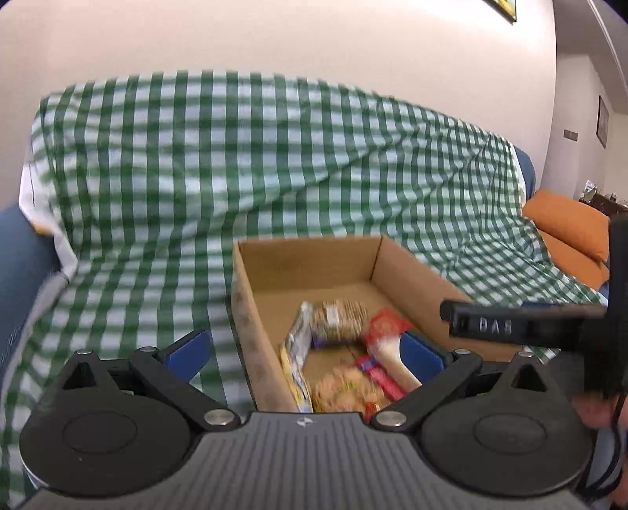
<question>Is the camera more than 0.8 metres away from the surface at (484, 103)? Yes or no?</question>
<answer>yes</answer>
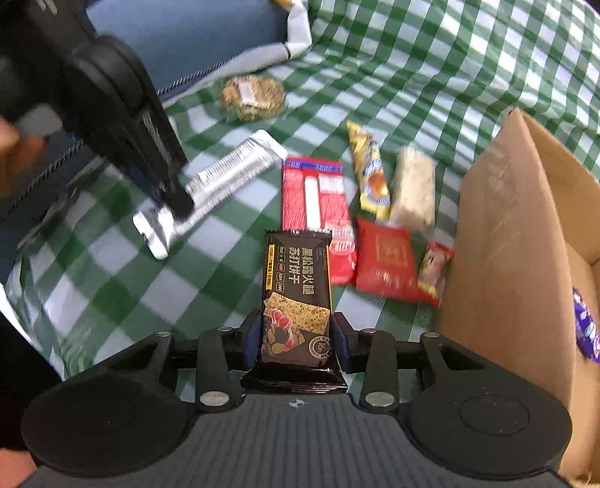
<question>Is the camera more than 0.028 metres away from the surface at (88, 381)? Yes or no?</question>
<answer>yes</answer>
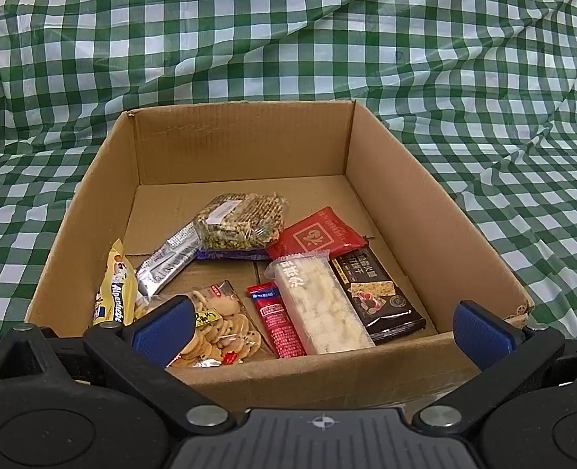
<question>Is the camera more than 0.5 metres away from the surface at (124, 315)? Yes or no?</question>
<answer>no</answer>
